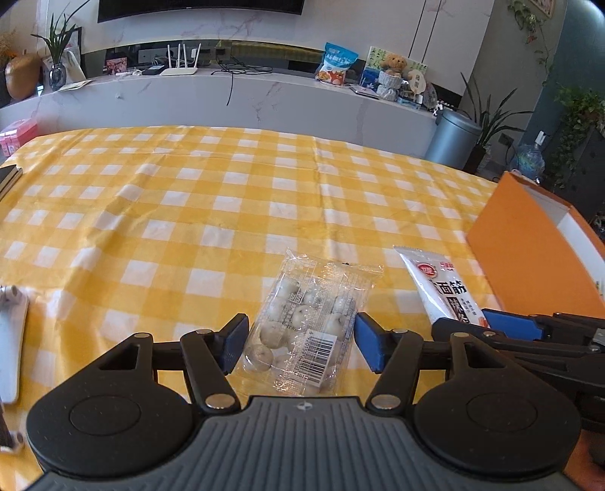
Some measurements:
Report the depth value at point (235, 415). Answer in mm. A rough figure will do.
55 mm.
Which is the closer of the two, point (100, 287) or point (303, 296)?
Point (303, 296).
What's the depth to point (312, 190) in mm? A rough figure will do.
352 mm.
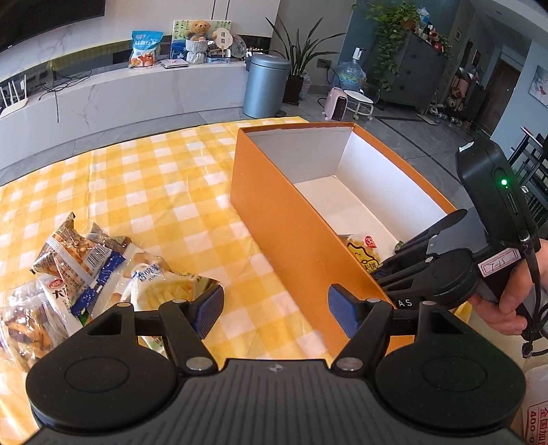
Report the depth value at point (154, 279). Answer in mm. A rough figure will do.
198 mm.
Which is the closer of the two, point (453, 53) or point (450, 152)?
Point (450, 152).
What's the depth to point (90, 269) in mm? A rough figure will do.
198 mm.
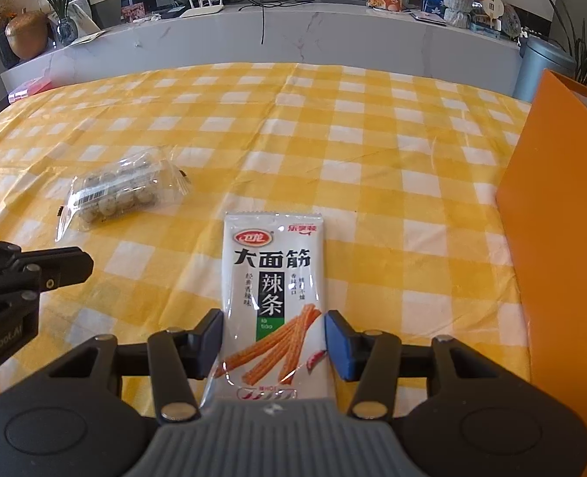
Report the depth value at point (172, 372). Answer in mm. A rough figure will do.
69 mm.
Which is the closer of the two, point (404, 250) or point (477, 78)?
Point (404, 250).
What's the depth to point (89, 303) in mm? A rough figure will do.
174 mm.
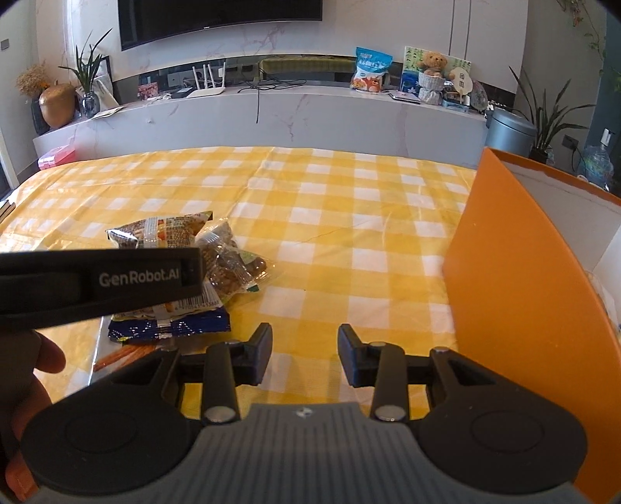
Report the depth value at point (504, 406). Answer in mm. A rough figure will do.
51 mm.
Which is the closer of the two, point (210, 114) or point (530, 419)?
Point (530, 419).
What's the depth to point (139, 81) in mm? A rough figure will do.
1402 mm.
